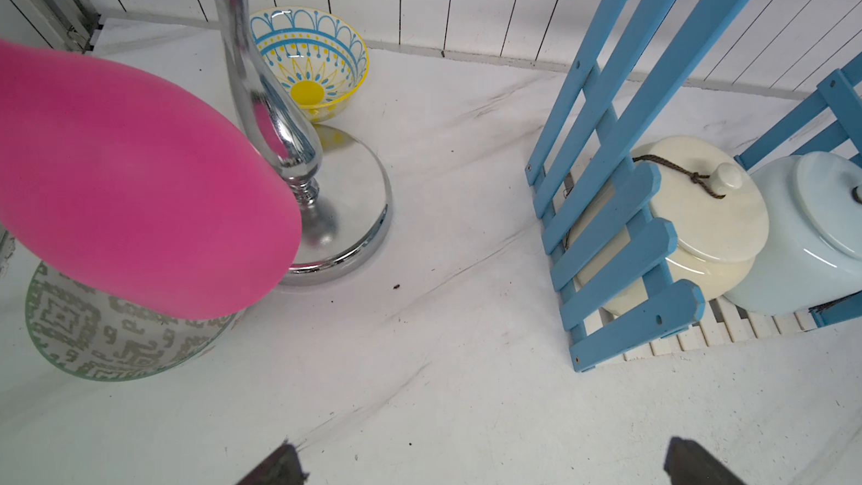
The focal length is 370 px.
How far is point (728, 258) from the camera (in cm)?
24.1
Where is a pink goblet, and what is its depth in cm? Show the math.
Position in the image: (104, 173)
Edge pixels: (61, 272), (138, 69)
Span in pixels = √((138 - 61)² + (272 - 69)²) = 217 px
Actual span ≈ 6.9 cm
Depth = focal length · actual span / span in pixels = 370 · 6.9 / 217 = 11.8 cm
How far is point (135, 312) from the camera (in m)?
0.26
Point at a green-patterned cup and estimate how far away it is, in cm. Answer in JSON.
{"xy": [104, 327], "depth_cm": 24.2}
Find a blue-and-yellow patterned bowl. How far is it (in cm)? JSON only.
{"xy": [307, 60], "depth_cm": 37.7}
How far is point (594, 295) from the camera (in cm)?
28.5
